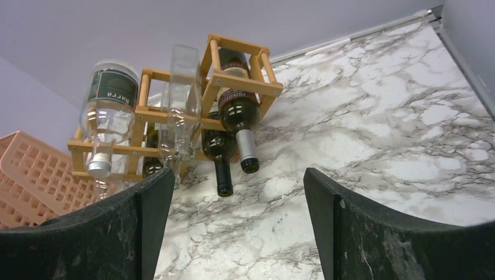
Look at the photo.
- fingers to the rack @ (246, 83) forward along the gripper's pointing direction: 256 millimeters.
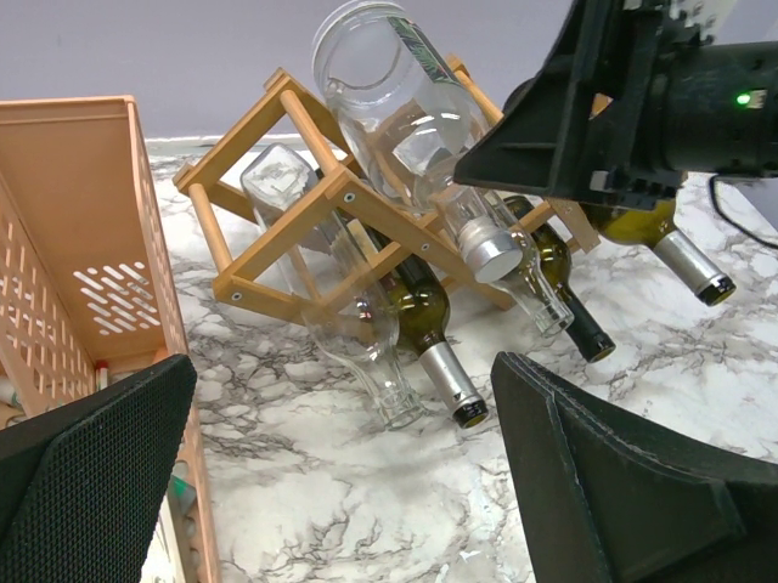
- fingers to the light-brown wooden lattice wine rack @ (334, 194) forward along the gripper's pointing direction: 180 millimeters.
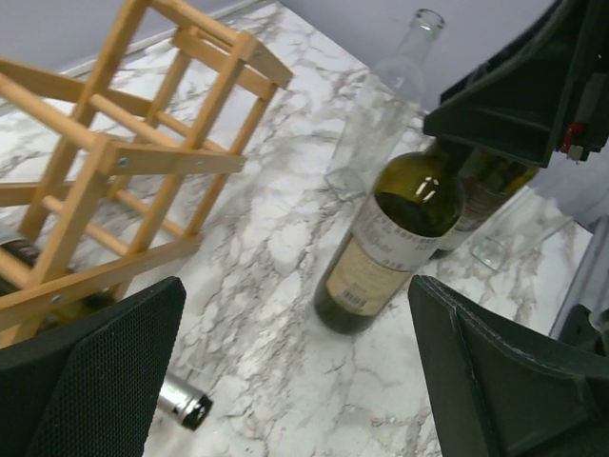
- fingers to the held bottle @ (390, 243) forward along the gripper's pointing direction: 119 millimeters.
